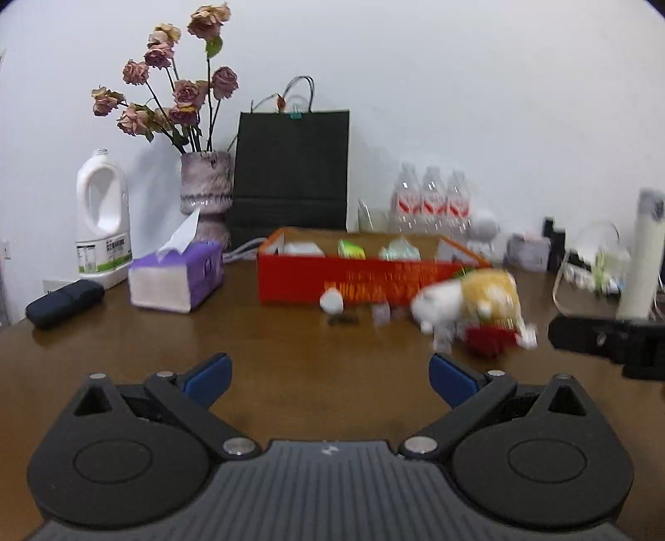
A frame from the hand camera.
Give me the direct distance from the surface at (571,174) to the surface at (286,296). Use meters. The distance is about 0.87 meters.
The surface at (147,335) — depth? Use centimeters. 31 centimeters from the camera.
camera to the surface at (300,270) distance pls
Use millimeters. Depth: 396 millimeters.
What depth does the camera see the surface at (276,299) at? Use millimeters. Approximately 410 millimeters.
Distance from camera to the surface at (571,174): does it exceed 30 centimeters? yes
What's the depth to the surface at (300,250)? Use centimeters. Approximately 55 centimeters.
